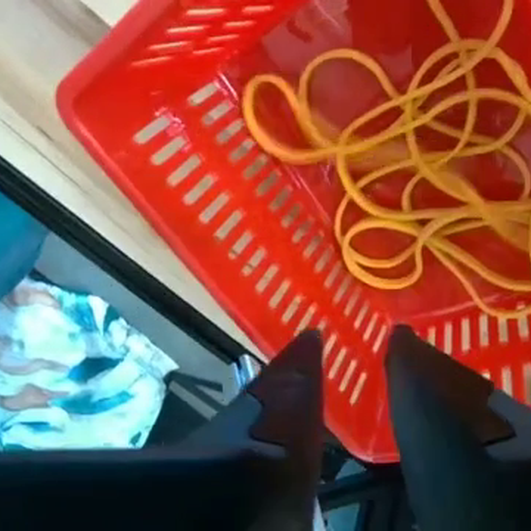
the red basket located at <202, 164> distance from fingertips (centimetres) = 8
